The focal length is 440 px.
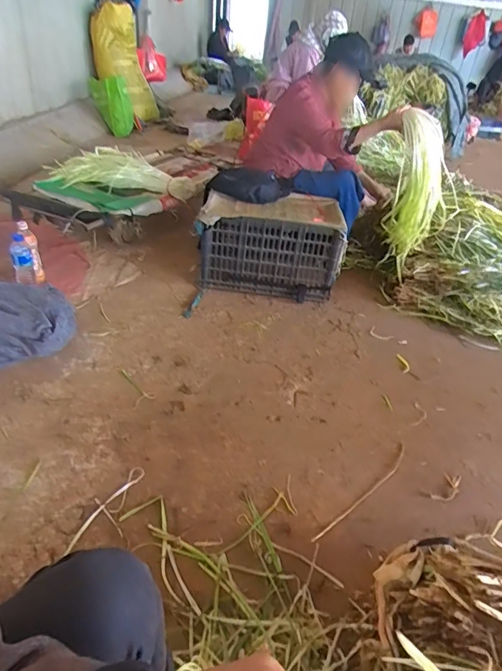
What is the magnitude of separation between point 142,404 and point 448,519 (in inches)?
30.52

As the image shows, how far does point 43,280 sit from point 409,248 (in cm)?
138.8

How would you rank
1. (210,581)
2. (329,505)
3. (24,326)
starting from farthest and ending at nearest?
(24,326)
(329,505)
(210,581)

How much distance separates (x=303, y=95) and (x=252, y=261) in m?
0.688

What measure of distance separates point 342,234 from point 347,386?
53.6cm

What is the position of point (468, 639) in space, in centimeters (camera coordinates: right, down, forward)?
(25.7, 35.9, 51.8)

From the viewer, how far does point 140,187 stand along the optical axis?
6.157 feet

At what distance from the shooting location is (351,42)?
164.9cm

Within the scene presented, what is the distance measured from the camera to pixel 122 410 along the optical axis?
1.119 meters

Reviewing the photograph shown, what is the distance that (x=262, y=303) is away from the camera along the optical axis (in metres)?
1.613

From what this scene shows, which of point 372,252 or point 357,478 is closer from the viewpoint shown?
point 357,478

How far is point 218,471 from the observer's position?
1009 mm

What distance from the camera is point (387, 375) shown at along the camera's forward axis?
53.49 inches

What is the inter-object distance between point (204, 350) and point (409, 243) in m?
0.946

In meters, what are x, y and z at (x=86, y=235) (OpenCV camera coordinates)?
(-0.640, -0.387, 1.709)

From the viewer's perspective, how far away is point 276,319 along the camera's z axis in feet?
5.047

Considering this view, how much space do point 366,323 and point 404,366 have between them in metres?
0.242

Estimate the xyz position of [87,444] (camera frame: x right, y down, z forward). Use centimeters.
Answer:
(-38.4, 25.5, 103.0)

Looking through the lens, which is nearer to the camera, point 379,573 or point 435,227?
point 379,573

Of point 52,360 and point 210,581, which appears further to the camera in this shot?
point 52,360

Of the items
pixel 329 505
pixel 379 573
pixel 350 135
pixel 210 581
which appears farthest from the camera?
pixel 350 135

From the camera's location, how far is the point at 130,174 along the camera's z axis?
1826mm

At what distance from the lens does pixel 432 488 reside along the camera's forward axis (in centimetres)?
103.2
